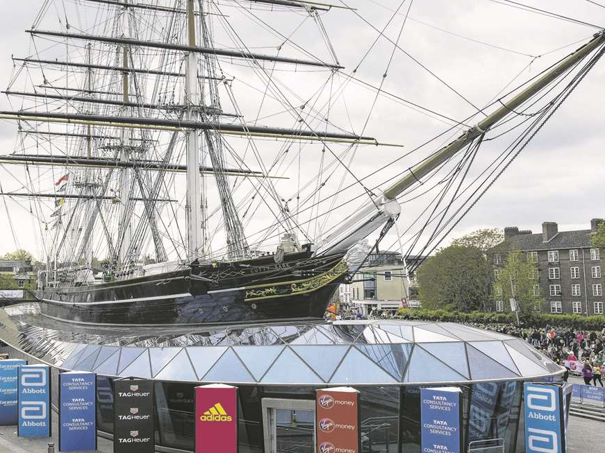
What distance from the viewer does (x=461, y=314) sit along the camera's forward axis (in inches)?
3097

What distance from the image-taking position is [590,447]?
22121 millimetres

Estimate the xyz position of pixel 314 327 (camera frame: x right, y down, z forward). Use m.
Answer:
(0.28, 3.27, 22.55)

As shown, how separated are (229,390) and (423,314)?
6799 centimetres

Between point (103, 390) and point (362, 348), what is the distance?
8.17 m

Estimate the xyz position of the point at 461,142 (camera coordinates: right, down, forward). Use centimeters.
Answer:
(518, -284, 2384)

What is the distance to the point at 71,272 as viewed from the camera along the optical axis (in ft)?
178

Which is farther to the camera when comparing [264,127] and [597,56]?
[264,127]

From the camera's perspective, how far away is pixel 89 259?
57.6 metres

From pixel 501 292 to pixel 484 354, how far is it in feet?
205

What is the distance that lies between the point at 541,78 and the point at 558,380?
8926mm

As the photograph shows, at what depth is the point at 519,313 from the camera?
76211mm

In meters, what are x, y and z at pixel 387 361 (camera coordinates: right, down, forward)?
(2.11, 3.51, 18.56)

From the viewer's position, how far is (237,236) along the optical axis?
4144cm

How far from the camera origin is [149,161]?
5173 centimetres

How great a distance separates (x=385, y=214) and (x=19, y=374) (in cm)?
1459

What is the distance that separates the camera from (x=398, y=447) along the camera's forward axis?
59.3 feet

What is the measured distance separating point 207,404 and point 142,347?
17.1ft

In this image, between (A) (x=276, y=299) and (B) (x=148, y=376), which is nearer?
(B) (x=148, y=376)

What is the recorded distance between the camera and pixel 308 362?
18.4m

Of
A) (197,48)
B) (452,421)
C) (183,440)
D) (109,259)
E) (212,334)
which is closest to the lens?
(452,421)

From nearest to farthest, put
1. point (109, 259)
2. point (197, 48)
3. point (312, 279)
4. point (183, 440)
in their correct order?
point (183, 440)
point (312, 279)
point (197, 48)
point (109, 259)
